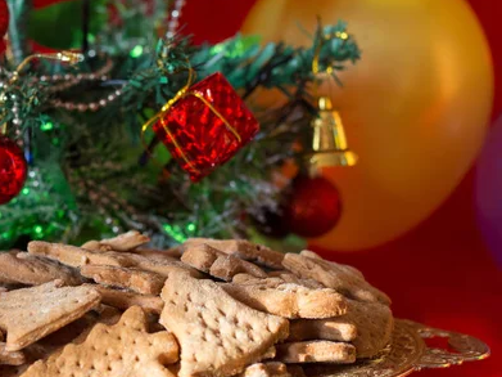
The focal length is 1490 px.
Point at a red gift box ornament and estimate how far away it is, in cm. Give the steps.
Pixel: (204, 125)
Edge pixels: (170, 151), (240, 98)
Apparent size = √((240 − 170)² + (151 − 98)²) = 88 px
Real size ≈ 5.4 cm
Distance = focal length × real size ÷ apparent size = 1490 × 5.4 ÷ 88 = 91.4 cm
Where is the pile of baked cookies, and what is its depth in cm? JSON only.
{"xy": [121, 317], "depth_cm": 76.1}
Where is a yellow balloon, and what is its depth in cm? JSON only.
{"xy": [392, 81], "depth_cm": 113.7}
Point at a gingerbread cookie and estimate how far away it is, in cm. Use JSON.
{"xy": [111, 362], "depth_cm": 73.7}
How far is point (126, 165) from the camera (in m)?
1.076
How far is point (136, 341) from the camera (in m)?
0.742
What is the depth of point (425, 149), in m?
1.157
